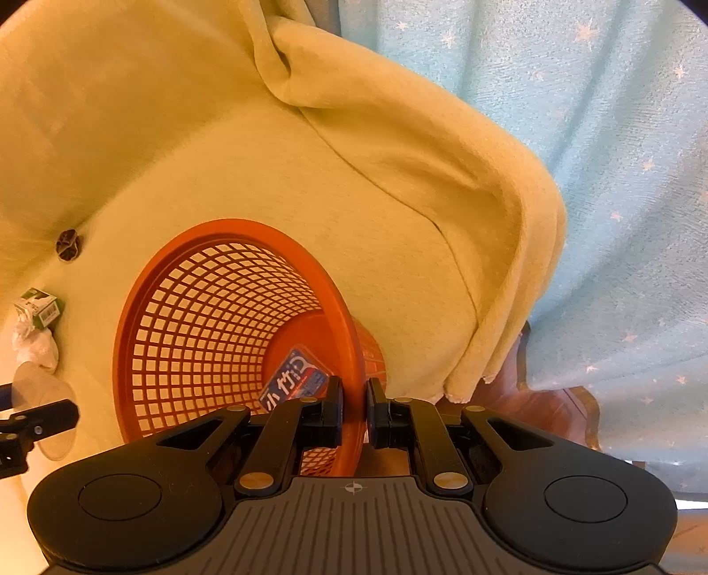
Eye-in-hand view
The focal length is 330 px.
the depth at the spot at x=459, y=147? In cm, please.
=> 29.2
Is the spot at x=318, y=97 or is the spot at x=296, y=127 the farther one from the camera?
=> spot at x=296, y=127
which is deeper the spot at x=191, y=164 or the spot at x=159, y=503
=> spot at x=191, y=164
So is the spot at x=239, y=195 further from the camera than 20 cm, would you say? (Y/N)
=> Y
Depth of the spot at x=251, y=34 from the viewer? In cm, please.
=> 39.2
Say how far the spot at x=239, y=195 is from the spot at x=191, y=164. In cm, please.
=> 13.4
